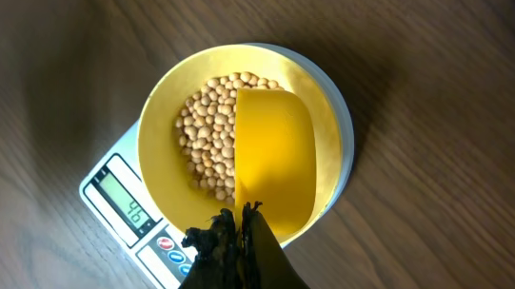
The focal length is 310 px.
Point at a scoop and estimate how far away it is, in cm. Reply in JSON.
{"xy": [275, 157], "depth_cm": 11.5}
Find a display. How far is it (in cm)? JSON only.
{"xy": [125, 202], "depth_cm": 26.1}
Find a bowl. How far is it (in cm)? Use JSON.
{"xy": [185, 204], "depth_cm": 20.1}
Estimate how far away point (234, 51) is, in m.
0.175
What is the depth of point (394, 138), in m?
0.236
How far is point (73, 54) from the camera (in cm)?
28.2
